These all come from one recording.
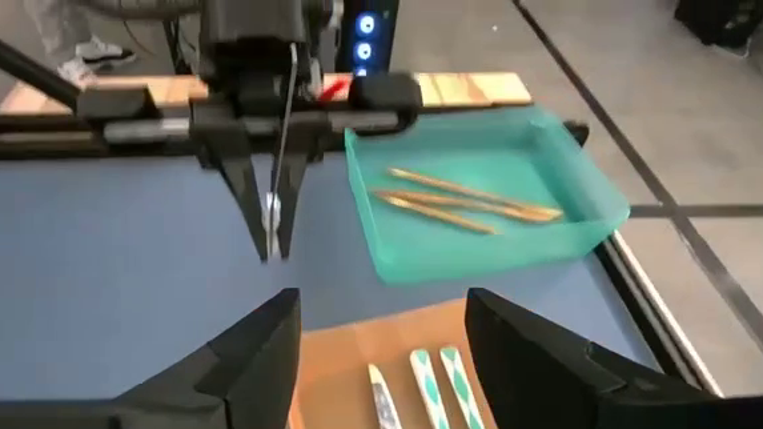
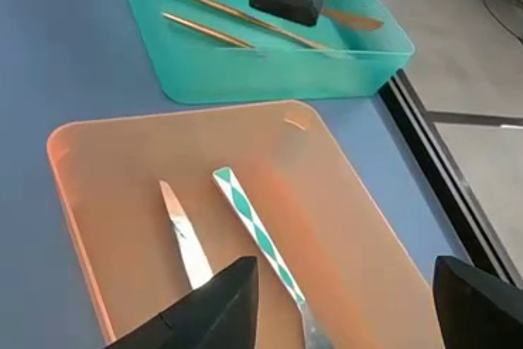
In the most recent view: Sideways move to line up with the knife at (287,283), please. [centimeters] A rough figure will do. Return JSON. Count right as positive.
{"right_cm": -3}

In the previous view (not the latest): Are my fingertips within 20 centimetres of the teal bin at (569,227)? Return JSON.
{"estimate": false}

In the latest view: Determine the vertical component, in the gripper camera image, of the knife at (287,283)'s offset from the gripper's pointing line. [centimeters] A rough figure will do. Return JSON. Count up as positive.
{"up_cm": -11}

